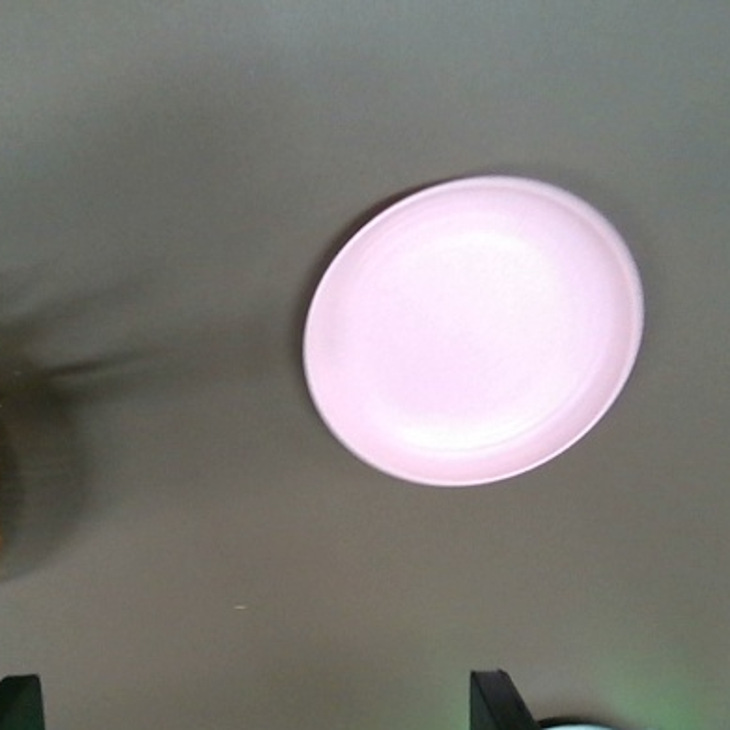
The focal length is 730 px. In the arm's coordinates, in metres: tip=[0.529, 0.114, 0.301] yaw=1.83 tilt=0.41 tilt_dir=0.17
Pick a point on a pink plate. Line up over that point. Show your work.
Pink plate: at (473, 331)
Going straight down, the gripper lands at: (297, 263)
Error right in the picture ≈ 0.106 m
Error up in the picture ≈ -0.040 m
Picture right, in the arm's axes = (cos(yaw), sin(yaw)) = (cos(1.83), sin(1.83)) = (-0.256, 0.967)
Picture up, in the arm's axes = (-sin(yaw), cos(yaw)) = (-0.967, -0.256)
Move = error right × picture right + error up × picture up = 0.106 × (-0.256, 0.967) + (-0.040) × (-0.967, -0.256) = (0.012, 0.113) m
Goal = tip + move = (0.529, 0.114) + (0.012, 0.113) = (0.541, 0.227) m
Length of the move = √(0.012² + 0.113²) = 0.114 m
Lined up to begin with (within 0.02 m)? 0.114 ≥ 0.02, so no
